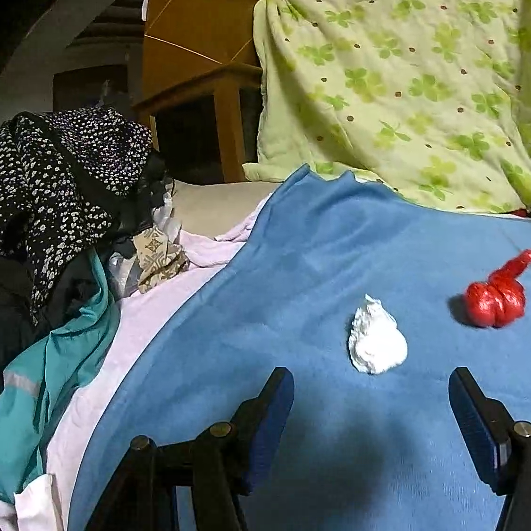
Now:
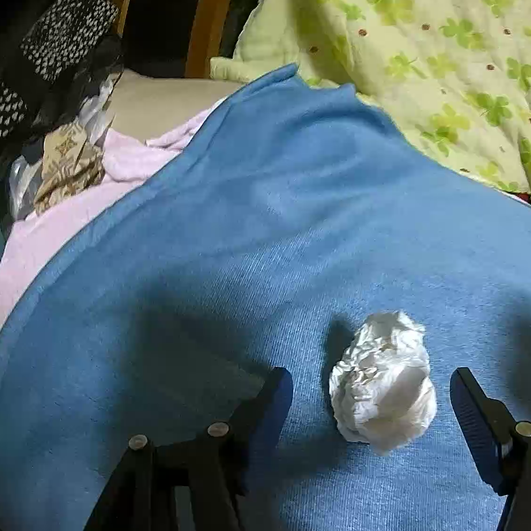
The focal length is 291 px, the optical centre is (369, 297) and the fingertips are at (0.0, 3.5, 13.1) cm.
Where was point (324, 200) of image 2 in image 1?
[347, 256]
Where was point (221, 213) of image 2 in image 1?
[284, 277]
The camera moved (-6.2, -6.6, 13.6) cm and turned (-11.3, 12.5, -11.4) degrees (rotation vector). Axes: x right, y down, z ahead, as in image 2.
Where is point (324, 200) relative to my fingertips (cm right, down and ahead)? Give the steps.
Match in image 1: (347, 256)
Lens distortion: too large to triangulate
Estimated depth ≈ 27.2 cm
Right of the camera ≈ -4.4 cm
Down from the camera ≈ -9.6 cm
From the fingertips = (right, down, depth) - fingertips = (-4.4, -9.6, 27.2) - (0.0, 3.5, 13.1) = (-4.4, -13.1, 14.1) cm
Between the fingers? no
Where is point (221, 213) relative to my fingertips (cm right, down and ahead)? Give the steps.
Match in image 1: (284, 277)
Lens distortion: too large to triangulate
Estimated depth ≈ 22.1 cm
Right of the camera ≈ -12.8 cm
Down from the camera ≈ -7.3 cm
From the fingertips = (right, down, depth) - fingertips = (-12.8, -7.3, 22.1) - (0.0, 3.5, 13.1) = (-12.8, -10.8, 9.0) cm
Between the fingers? no
